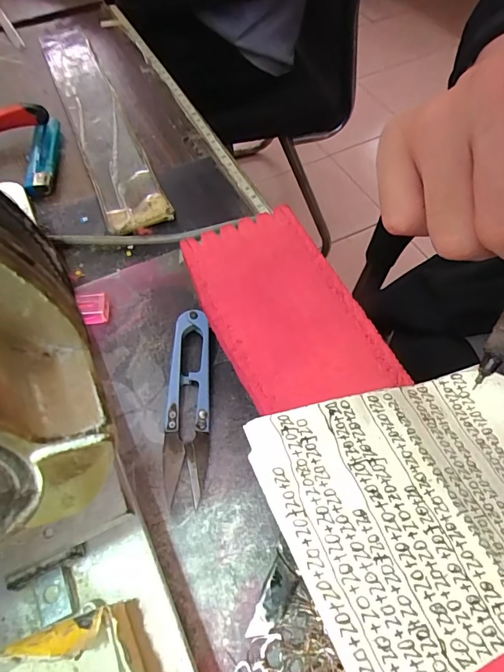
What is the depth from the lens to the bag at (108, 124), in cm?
35.5
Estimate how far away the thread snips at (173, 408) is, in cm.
22.8
